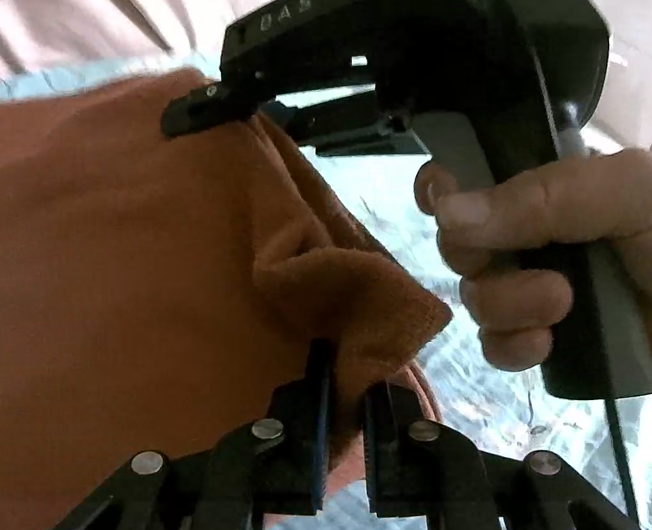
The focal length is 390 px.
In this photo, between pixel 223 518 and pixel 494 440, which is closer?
pixel 223 518

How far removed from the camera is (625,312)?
94 millimetres

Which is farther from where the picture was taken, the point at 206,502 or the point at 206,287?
the point at 206,287

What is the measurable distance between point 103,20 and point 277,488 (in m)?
0.41

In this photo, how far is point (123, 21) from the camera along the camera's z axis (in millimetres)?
300

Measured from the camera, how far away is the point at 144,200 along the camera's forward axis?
0.14m

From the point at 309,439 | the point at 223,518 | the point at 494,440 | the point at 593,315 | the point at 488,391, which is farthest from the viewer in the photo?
the point at 488,391

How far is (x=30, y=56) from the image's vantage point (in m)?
0.27

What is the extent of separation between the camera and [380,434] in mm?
80

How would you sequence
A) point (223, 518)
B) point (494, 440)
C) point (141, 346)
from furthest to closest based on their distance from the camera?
point (494, 440) > point (141, 346) > point (223, 518)

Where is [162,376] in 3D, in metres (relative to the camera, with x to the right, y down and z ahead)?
(-0.052, 0.036, 0.116)

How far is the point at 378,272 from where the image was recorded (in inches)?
4.08

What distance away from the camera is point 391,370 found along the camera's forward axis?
9.7cm

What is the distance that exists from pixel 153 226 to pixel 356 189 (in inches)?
7.46

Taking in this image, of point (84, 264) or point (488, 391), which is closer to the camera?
point (84, 264)

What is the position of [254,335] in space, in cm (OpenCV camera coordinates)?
(-2.2, 2.2, 12.2)

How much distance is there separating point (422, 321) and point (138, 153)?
5.19 inches

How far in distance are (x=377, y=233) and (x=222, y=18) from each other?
30.1 cm

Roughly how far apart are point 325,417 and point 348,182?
0.24m

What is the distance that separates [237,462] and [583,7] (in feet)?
0.48

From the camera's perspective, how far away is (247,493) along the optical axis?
0.06m

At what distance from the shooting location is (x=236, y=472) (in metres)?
0.07

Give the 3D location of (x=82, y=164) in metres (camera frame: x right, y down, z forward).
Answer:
(-0.108, -0.043, 0.148)
